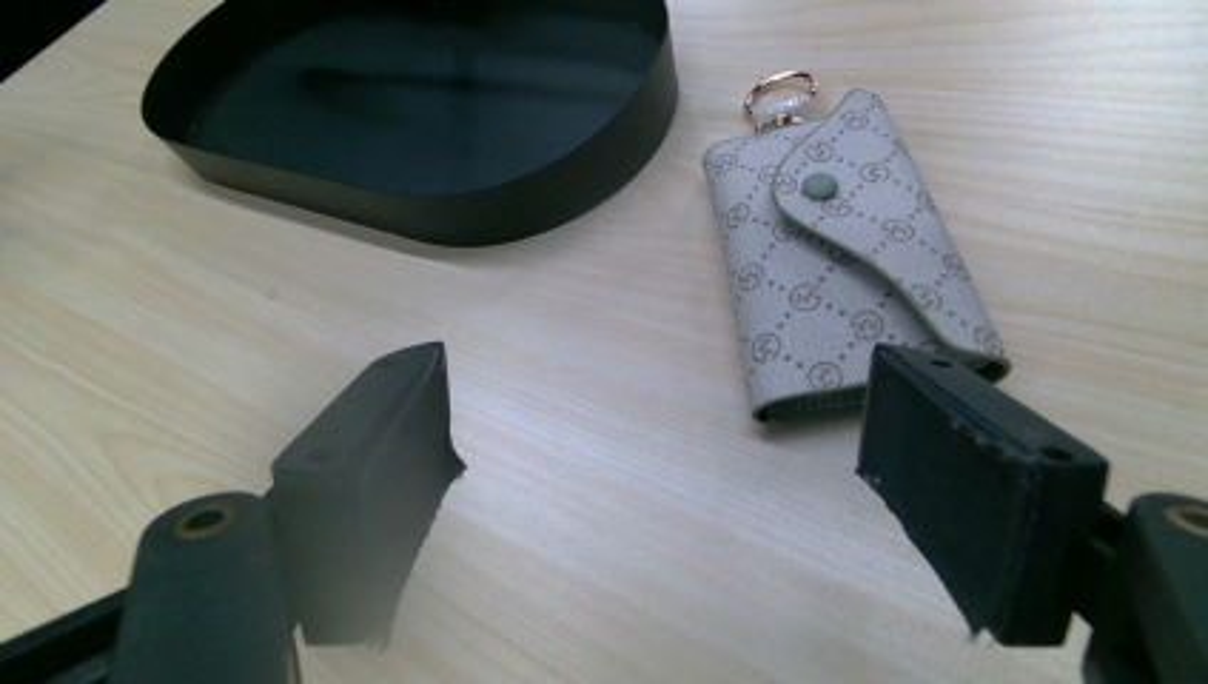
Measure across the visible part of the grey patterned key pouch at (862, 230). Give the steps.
Physical size ≈ 6.0 cm
Endpoints: (727, 258), (939, 215)
Apparent size = √((939 − 727)² + (258 − 215)²) = 216 px
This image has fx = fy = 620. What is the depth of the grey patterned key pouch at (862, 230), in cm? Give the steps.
Depth = focal length × physical size / apparent size = 620 × 6.0 / 216 = 17.2 cm
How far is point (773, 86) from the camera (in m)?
0.254
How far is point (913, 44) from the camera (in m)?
0.247
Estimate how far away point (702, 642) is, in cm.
15.5
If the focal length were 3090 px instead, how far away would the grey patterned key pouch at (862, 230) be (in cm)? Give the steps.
Depth = focal length × physical size / apparent size = 3090 × 6.0 / 216 = 85.8 cm
